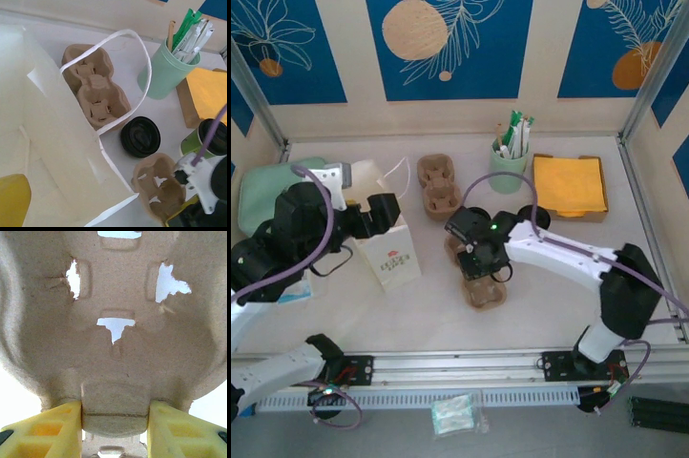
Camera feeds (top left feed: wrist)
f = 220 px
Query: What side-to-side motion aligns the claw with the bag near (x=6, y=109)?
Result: left 20.7 cm
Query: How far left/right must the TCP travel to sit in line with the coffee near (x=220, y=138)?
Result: right 18.2 cm
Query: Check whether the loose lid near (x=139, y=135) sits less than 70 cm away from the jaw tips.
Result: yes
